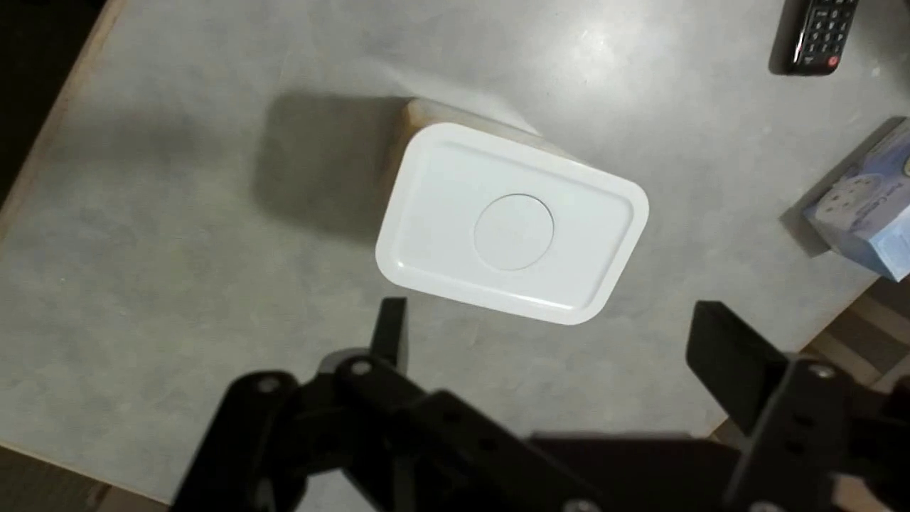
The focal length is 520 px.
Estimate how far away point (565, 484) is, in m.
0.073
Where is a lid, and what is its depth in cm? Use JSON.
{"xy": [514, 232], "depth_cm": 31.9}
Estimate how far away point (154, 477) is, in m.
0.558
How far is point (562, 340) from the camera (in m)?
0.572
